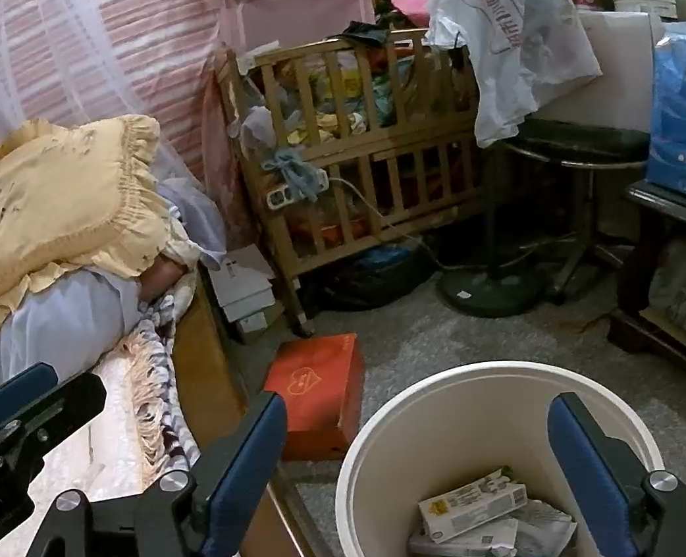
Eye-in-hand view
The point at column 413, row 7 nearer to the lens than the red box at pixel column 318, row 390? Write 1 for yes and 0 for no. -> 0
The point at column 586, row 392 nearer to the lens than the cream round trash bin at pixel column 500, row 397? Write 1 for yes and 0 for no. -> 1
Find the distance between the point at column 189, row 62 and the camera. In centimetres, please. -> 136.8cm from the camera.
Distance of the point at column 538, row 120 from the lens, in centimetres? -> 98.2cm or so.
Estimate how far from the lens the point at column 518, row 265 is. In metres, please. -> Looks like 1.230m.
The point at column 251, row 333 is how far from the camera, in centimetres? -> The point at column 251, row 333 sits about 124.8cm away.
